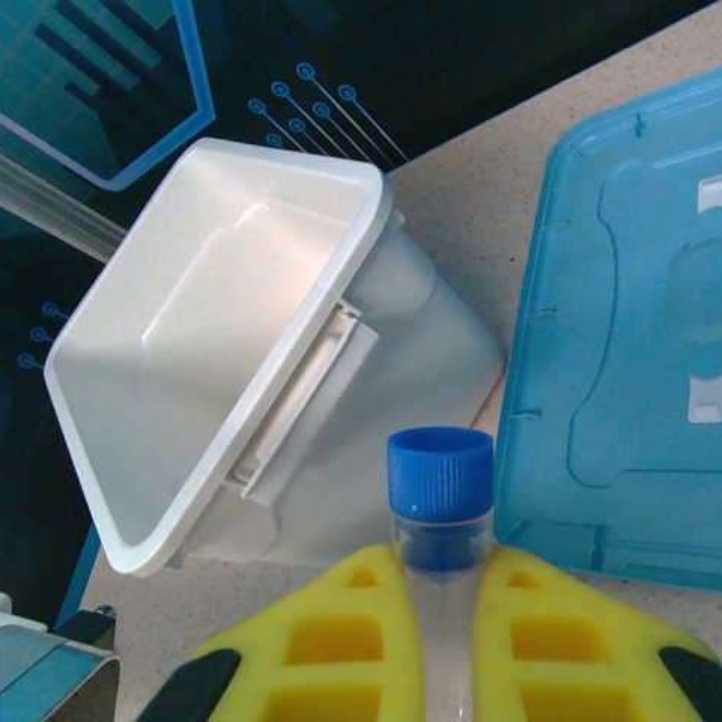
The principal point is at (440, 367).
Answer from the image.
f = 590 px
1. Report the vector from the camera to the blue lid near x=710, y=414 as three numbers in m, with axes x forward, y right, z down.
(0.308, 0.142, 0.025)
